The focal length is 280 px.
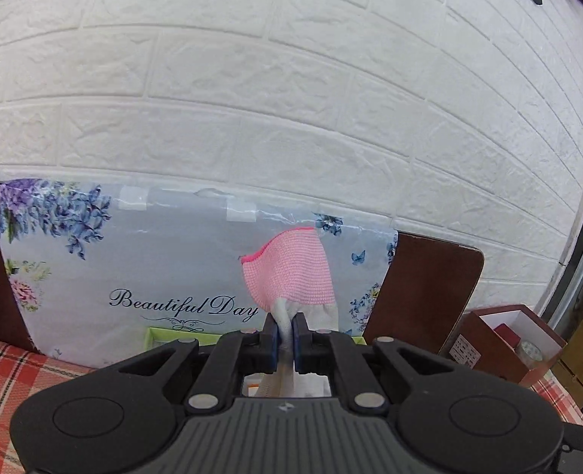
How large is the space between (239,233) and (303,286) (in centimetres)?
13.4

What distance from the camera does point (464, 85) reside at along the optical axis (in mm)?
285

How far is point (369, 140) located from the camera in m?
0.292

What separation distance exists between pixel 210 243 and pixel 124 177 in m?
0.114

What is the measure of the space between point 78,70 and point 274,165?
9.44 inches

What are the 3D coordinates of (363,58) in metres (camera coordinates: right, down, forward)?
(0.078, -0.191, 0.251)

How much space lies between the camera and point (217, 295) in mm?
295

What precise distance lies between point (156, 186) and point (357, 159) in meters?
0.214

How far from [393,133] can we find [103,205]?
0.317 m

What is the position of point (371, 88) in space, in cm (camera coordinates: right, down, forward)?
(8.6, -16.1, 26.7)

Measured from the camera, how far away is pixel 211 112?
24.4cm

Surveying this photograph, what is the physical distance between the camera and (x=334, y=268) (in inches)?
12.41

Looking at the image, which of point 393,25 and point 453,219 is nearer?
point 393,25

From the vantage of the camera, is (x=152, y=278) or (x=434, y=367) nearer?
(x=434, y=367)

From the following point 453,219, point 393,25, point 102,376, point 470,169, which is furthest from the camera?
point 453,219

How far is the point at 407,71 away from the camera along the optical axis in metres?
0.265

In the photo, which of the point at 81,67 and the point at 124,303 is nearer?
the point at 81,67

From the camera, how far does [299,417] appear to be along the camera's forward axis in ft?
0.175

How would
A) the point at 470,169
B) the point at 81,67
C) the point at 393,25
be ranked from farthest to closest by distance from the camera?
the point at 470,169 > the point at 393,25 > the point at 81,67

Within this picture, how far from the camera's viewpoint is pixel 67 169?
0.222 meters

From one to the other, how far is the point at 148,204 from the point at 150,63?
140 millimetres

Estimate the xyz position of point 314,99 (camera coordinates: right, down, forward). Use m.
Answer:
(0.023, -0.139, 0.261)

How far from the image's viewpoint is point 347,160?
29.6cm
